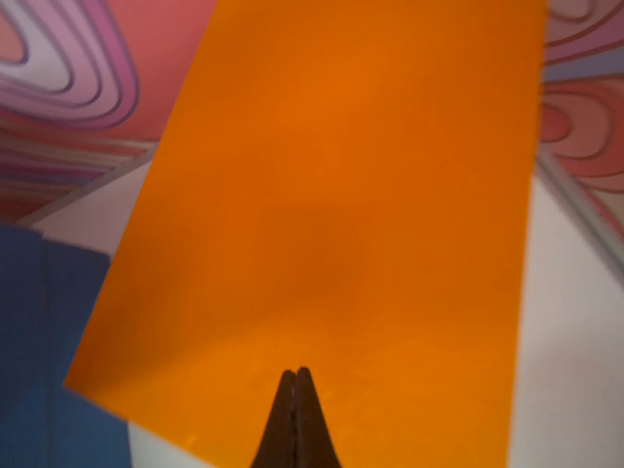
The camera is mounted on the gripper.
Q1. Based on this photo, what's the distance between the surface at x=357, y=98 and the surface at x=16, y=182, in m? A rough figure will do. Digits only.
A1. 0.49

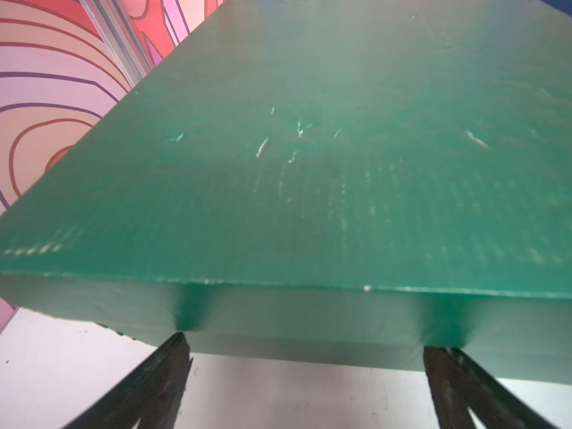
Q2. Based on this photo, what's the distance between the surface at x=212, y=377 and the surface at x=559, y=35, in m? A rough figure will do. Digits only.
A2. 0.28

